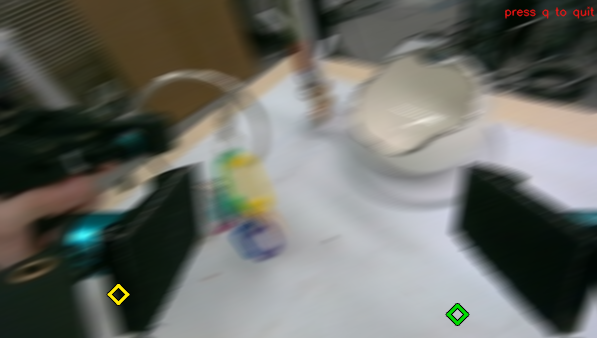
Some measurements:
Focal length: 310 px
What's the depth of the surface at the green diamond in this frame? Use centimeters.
25.2 cm

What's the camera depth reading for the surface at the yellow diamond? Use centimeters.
6.4 cm

